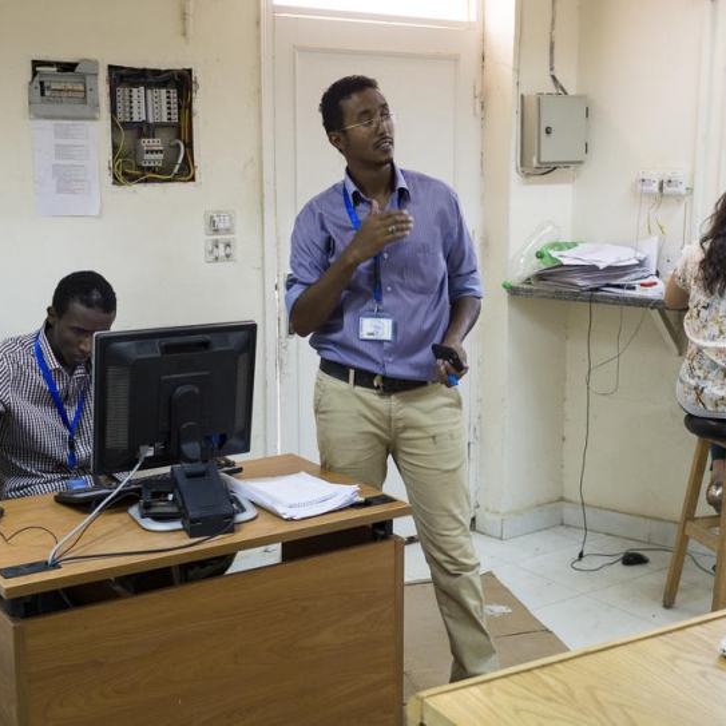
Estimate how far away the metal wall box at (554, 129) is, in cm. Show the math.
Edges: (537, 93), (537, 173)
Actual span: about 31.3 cm
Span in the image = 173 - 93 = 80 px
Focal length: about 1110 px
Distance = focal length * actual span / span in the image = 1110 * 31.3 / 80 = 434.3 cm
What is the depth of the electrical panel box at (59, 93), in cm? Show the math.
Edges: (27, 90), (99, 90)
Actual span: about 22.3 cm
Span in the image = 99 - 27 = 72 px
Distance = focal length * actual span / span in the image = 1110 * 22.3 / 72 = 343.8 cm
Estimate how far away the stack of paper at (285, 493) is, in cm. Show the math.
Edges: (239, 497), (359, 488)
Actual span: about 27.6 cm
Span in the image = sqrt((359 - 239)^2 + (497 - 488)^2) = 120 px
Distance = focal length * actual span / span in the image = 1110 * 27.6 / 120 = 255.3 cm
